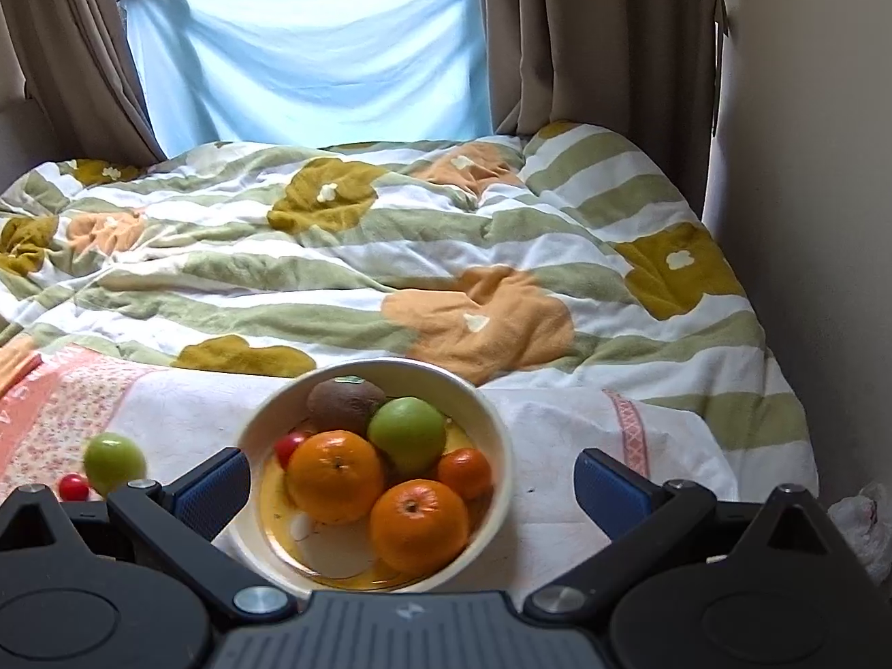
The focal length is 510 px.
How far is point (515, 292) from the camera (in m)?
0.763
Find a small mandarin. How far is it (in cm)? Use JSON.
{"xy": [465, 471], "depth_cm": 31.0}
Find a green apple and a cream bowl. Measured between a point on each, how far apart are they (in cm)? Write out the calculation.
Green apple: pixel (407, 433), depth ≈ 32.3 cm
Cream bowl: pixel (495, 438), depth ≈ 33.4 cm
Offset in the image plane ≈ 6.0 cm
Depth offset = 33.4 − 32.3 = 1.1 cm
Total distance = √(offset in the image plane² + depth offset²) = √(6.0² + 1.1²) = 6.1 cm
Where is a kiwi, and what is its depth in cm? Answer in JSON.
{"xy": [344, 405], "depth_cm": 35.4}
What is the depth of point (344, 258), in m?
0.888
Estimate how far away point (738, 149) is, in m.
0.975
